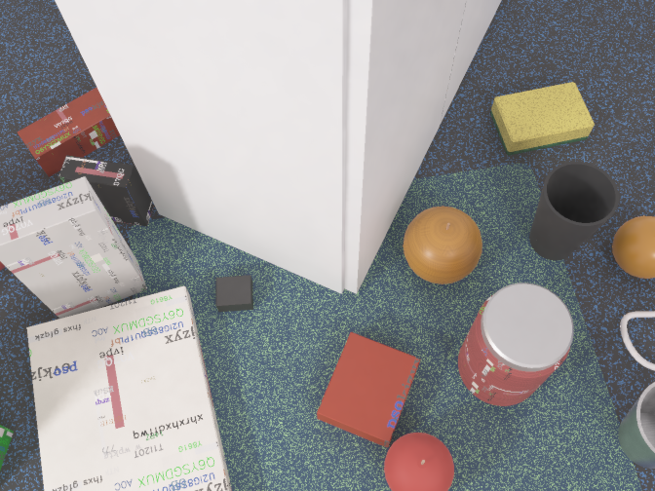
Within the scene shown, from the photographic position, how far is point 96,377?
2.242 ft

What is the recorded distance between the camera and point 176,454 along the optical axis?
25.63 inches

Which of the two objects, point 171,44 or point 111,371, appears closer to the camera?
point 171,44

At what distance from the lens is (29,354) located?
27.34 inches

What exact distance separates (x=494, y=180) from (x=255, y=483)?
16.16 inches

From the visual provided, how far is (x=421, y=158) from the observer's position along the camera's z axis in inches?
31.20

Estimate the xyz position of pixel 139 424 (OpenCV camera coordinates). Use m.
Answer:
(-0.174, 0.166, 0.663)

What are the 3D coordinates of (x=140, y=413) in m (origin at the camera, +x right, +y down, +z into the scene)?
(-0.174, 0.157, 0.668)

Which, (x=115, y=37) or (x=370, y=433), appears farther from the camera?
(x=370, y=433)

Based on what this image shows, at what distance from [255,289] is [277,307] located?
3.0 cm

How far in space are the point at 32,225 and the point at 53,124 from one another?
0.811 feet

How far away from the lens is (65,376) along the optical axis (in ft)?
2.25

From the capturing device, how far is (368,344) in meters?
0.69

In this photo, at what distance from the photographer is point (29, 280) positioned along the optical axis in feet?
2.10

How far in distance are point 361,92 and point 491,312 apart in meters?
0.24

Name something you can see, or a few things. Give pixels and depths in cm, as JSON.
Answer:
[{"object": "box", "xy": [368, 389], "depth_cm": 67.0}, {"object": "sponge", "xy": [541, 118], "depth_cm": 79.9}, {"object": "block", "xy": [234, 293], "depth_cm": 72.4}]

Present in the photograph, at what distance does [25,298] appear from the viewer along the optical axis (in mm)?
747
